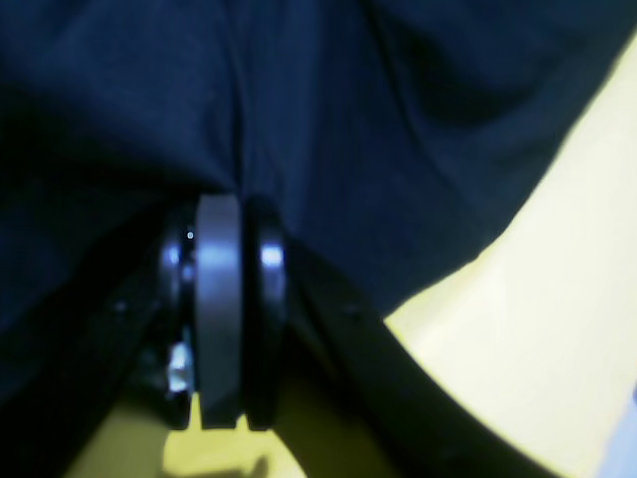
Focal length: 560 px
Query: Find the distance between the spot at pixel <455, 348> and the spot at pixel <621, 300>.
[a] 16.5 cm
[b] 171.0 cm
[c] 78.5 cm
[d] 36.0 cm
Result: [a] 16.5 cm
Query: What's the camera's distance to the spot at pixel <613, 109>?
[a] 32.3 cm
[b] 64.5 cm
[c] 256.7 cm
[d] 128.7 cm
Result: [a] 32.3 cm
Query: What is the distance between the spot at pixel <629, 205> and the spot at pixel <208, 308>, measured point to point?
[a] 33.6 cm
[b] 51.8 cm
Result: [a] 33.6 cm
